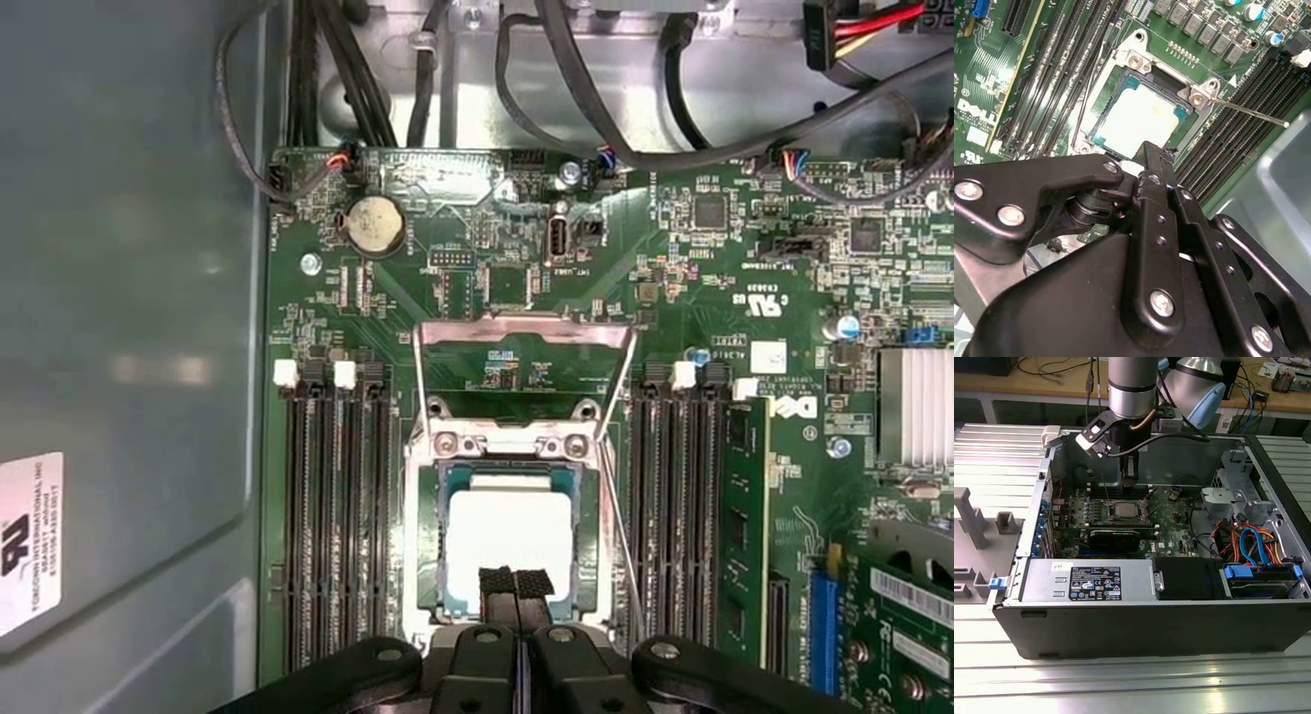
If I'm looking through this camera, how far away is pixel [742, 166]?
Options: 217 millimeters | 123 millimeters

217 millimeters

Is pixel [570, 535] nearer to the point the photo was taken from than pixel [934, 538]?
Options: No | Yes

No

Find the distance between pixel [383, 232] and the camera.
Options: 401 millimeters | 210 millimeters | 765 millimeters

210 millimeters

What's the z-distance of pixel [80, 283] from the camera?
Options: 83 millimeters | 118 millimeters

118 millimeters

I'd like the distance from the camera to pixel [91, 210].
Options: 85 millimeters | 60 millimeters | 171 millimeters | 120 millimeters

120 millimeters

